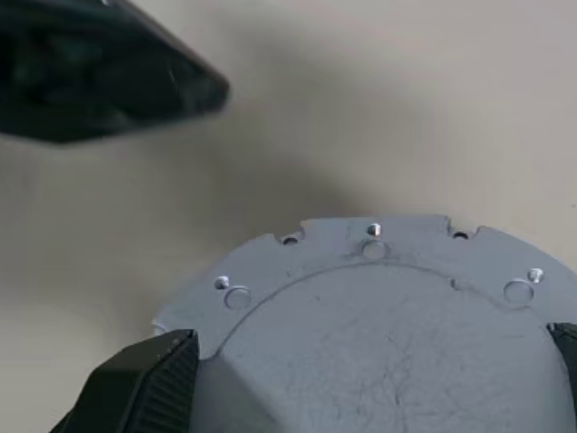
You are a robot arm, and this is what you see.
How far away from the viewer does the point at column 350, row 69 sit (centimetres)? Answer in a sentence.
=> The depth of the point at column 350, row 69 is 20.5 cm.
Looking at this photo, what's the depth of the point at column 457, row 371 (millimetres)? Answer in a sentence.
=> The range from the camera to the point at column 457, row 371 is 92 mm.
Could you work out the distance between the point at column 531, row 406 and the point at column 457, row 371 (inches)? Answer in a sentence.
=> The actual distance between the point at column 531, row 406 and the point at column 457, row 371 is close to 0.4 in.
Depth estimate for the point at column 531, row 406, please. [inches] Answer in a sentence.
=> The range from the camera to the point at column 531, row 406 is 3.5 in.
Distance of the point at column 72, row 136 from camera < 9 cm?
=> No.
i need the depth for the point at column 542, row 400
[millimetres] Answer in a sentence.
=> Relative to the camera, the point at column 542, row 400 sits at a depth of 88 mm.
